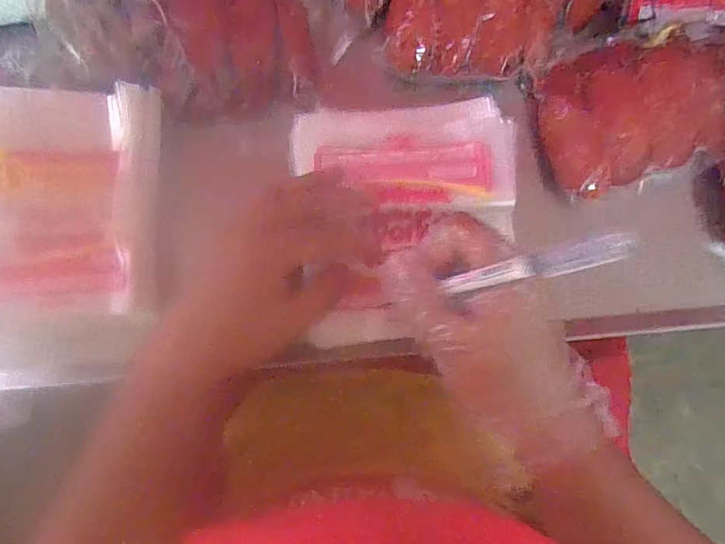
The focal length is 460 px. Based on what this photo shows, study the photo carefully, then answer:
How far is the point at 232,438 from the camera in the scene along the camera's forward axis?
1.321 feet

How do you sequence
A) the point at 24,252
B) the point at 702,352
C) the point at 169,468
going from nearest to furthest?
the point at 24,252 → the point at 169,468 → the point at 702,352

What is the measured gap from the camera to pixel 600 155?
35.4 centimetres

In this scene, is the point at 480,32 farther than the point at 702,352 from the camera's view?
No

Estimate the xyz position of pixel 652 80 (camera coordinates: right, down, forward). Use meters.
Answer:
(0.204, -0.135, 0.347)

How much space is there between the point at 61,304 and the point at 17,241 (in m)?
0.057

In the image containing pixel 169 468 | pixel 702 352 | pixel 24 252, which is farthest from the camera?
pixel 702 352

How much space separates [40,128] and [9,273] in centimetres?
11.4

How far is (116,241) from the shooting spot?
13.31 inches

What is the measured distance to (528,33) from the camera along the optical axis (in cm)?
36.8

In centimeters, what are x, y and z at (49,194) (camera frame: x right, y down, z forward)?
(-24.2, -6.0, 33.8)

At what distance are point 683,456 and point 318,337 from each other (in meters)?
1.138

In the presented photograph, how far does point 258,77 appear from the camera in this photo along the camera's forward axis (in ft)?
1.187

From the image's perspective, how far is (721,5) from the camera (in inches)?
13.55

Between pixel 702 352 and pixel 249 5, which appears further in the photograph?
pixel 702 352

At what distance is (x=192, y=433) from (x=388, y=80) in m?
0.343

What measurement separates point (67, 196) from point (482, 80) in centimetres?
33.9

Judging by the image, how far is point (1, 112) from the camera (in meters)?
0.329

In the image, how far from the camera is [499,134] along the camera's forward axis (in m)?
0.358

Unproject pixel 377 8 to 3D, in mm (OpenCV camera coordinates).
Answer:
(10, -212, 379)

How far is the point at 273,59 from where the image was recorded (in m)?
0.364

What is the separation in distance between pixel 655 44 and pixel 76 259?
1.542 ft
